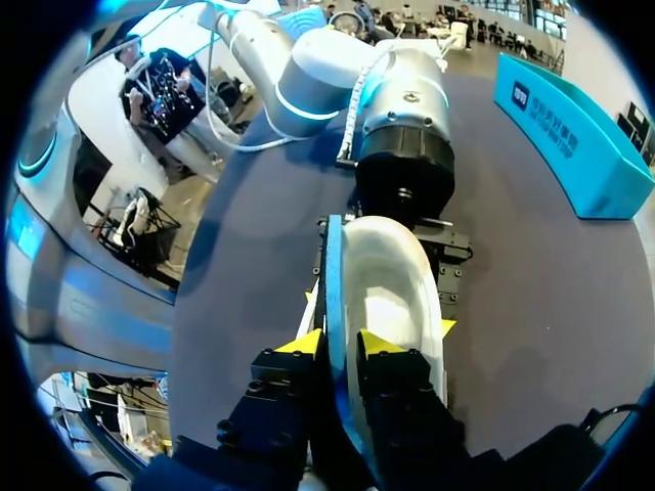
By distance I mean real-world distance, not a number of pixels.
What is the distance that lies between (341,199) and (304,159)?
0.405 feet

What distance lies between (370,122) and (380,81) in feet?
0.23

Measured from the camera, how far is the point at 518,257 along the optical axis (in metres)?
0.18

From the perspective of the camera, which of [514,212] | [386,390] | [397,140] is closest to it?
[386,390]

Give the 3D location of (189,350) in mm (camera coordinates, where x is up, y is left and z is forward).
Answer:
(-136, 210, 219)

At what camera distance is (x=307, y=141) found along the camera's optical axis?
0.36 meters

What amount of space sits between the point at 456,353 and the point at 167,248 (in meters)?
2.26

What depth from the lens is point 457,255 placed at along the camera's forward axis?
6.13 inches

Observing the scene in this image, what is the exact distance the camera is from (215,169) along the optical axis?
4.480 feet

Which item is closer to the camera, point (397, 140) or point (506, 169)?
point (397, 140)

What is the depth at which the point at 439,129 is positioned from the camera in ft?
0.54

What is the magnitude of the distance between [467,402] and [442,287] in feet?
0.39

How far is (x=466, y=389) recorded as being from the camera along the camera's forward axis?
0.14 m

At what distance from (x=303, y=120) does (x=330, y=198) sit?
0.375ft

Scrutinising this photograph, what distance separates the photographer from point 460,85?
1.275 ft

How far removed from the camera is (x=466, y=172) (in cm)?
25.1

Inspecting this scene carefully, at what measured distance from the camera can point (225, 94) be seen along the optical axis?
2.41 meters

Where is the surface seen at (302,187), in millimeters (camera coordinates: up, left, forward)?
(93, 57, 300)

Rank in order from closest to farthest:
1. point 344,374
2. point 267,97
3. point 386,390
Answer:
point 386,390, point 344,374, point 267,97

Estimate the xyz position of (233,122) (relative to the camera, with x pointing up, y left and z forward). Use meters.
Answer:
(1.899, 1.587, 2.454)

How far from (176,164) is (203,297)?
2.83 m

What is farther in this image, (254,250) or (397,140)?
(254,250)
